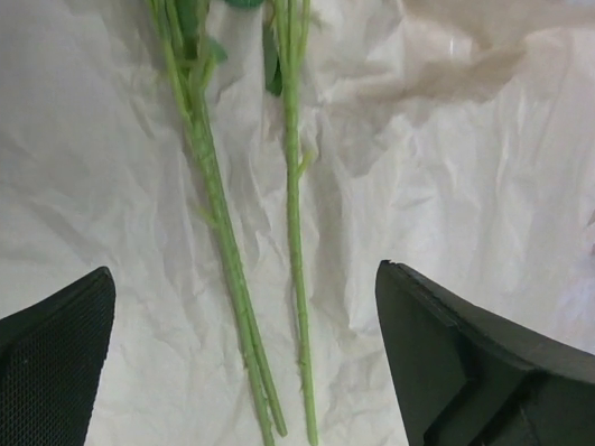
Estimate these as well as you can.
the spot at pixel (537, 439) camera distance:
0.071 m.
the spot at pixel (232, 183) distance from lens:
0.225 m.
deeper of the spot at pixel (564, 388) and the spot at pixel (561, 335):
The spot at pixel (561, 335).
